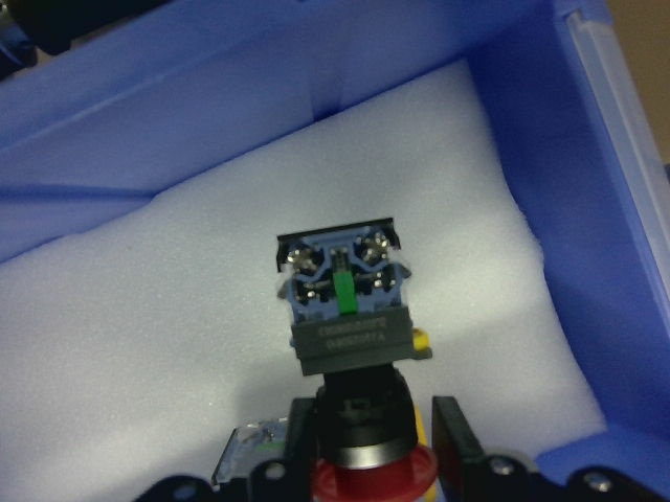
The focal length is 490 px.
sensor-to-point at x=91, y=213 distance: 0.166 m.
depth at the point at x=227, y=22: 0.086 m.
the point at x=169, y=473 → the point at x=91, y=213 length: 0.116 m.
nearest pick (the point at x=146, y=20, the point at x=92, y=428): The point at x=146, y=20.
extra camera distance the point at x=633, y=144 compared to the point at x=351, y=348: 0.031 m.
